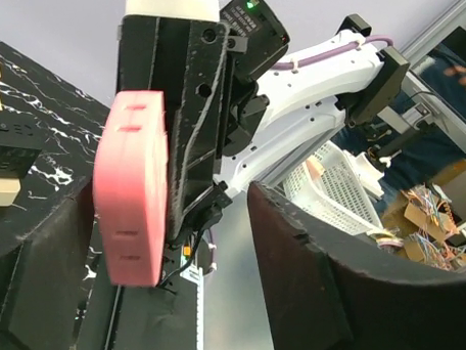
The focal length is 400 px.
### Horizontally in the photo, is the path from the black cube adapter to the plug to the right or to the left?
1. left
2. right
2. right

### If the black cube adapter were pushed to the plug, would it move closer to the viewer or farther from the viewer?
1. farther
2. closer
2. closer

